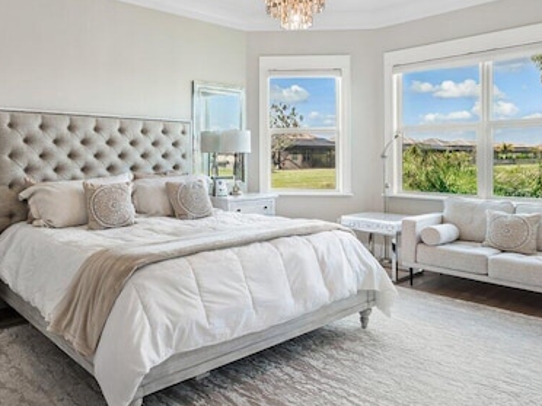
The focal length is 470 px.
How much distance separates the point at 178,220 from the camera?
369 cm

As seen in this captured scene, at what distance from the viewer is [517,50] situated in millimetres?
4703

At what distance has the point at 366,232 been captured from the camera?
210 inches

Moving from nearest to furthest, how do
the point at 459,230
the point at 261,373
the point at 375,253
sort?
the point at 261,373, the point at 459,230, the point at 375,253

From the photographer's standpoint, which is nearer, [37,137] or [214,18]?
[37,137]

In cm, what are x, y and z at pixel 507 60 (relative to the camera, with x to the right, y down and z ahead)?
(222, -138, 488)

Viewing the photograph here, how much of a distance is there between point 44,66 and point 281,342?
9.37ft

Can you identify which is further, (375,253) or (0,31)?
(375,253)

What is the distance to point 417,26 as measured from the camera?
5310mm

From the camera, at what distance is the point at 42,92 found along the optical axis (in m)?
3.68

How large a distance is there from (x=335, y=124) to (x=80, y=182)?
3.26 metres

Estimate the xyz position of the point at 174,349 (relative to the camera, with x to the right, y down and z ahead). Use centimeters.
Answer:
(-45, 67, 217)

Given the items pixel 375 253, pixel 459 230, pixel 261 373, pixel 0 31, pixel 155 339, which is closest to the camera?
pixel 155 339

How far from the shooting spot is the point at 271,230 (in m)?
2.95

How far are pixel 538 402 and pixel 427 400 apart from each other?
54 cm

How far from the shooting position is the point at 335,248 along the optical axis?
3.15 meters

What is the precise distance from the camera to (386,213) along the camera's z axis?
5.64 meters

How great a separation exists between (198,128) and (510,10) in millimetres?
3134

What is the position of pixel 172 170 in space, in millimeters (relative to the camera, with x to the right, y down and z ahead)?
(-993, -323, 4667)

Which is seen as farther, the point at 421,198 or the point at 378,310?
the point at 421,198

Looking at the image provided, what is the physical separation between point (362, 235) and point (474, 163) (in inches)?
54.8

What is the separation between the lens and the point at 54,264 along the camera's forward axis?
8.56ft

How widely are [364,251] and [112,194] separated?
1802 millimetres
